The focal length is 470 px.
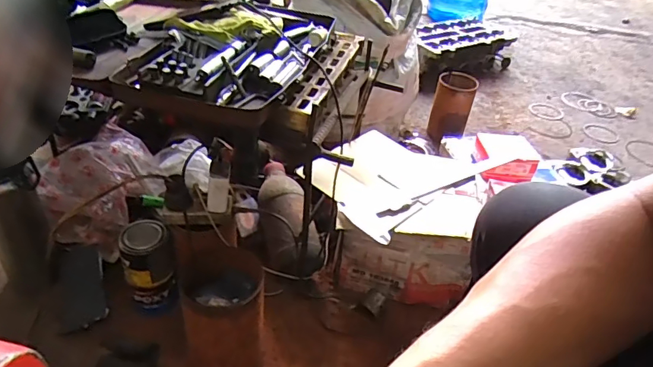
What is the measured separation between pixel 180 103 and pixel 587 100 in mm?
1386

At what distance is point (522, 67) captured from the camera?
1699mm

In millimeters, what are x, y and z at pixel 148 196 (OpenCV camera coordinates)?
(-297, 21, 787)

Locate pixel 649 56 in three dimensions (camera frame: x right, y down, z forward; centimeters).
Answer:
(130.7, -51.5, 189.4)

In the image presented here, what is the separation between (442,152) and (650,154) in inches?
25.40

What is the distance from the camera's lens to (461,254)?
2.415ft

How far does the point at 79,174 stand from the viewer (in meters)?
0.811

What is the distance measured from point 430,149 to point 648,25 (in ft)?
5.351

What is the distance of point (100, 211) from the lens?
0.774m

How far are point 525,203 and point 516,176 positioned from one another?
58.9cm

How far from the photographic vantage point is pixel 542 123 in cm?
137.0

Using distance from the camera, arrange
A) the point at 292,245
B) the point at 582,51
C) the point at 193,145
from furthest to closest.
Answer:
1. the point at 582,51
2. the point at 193,145
3. the point at 292,245

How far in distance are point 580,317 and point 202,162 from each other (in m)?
0.670

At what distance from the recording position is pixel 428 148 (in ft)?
4.001

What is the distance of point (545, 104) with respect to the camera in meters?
1.475

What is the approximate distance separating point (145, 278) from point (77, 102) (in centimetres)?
42.2

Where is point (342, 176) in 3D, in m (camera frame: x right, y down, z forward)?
(0.027, -0.011, 0.773)

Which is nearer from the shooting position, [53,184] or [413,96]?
[53,184]

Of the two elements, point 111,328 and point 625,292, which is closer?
point 625,292

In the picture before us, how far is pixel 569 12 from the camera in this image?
2179mm

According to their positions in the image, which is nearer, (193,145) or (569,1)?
(193,145)

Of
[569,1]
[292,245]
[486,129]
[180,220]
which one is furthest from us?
[569,1]

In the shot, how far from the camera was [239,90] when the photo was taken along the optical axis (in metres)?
0.609
